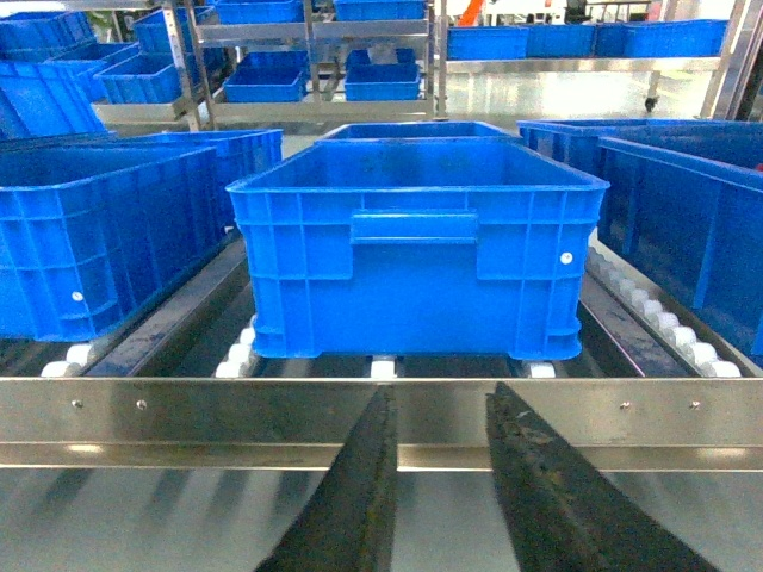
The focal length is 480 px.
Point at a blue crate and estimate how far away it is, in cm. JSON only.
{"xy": [379, 243], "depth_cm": 39.0}
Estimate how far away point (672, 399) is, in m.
0.393
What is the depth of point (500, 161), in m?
0.782
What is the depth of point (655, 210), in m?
0.635
